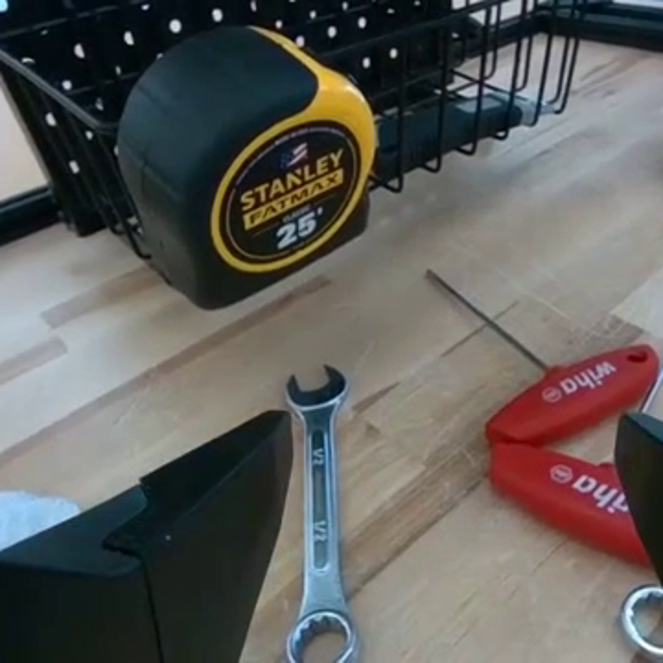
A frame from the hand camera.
### From the fingertips, how far forward (along the gripper axis) is the wrench at (315, 507)?
8.3 centimeters

### What lateral offset separates the yellow tape measure at (245, 166) from the gripper's fingertips?
5.6 centimeters to the left

### left or right to line up w/ the wrench at (315, 507)?
left

### How much does the wrist need to advance for the fingertips to be even with the yellow tape measure at (245, 166)?
8.9 centimeters

